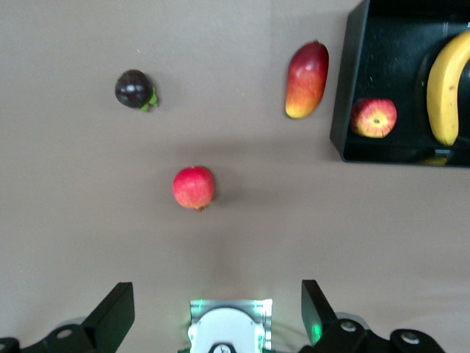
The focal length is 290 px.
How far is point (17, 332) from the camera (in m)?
0.726
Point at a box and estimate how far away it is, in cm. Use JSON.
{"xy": [345, 111], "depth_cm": 43.3}
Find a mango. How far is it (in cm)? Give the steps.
Pixel: (307, 79)
Endpoints: (303, 117), (310, 42)
Span in the image = sqrt((310 - 303)**2 + (117 - 42)**2) = 75 px
Real span ~ 11.4 cm
Distance from the camera = focal length * real span / span in the image = 290 * 11.4 / 75 = 44.1 cm
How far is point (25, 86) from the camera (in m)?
0.506
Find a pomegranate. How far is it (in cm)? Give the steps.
Pixel: (194, 186)
Endpoints: (172, 188), (214, 188)
Span in the image = 214 - 172 = 42 px
Real span ~ 7.7 cm
Distance from the camera = focal length * real span / span in the image = 290 * 7.7 / 42 = 53.2 cm
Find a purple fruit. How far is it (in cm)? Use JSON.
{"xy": [134, 89], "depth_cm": 45.3}
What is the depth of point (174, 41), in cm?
47.6
